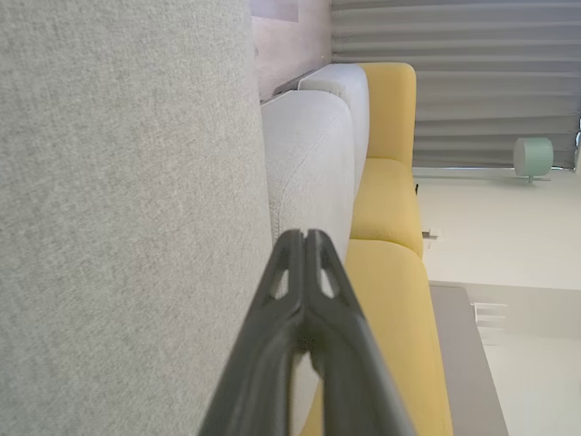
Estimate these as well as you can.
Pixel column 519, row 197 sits 2.98 m from the camera.
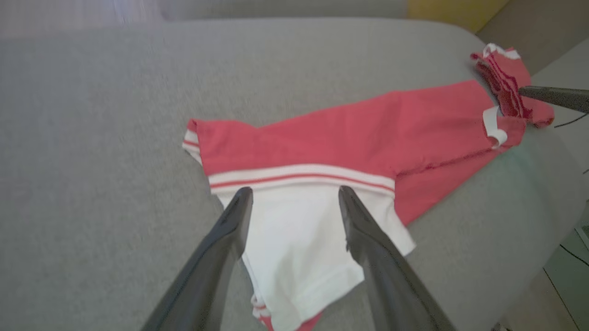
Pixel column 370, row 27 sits 0.38 m from the camera.
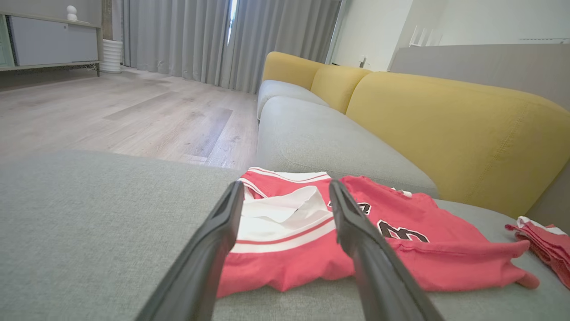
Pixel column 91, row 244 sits 0.19 m from the camera.
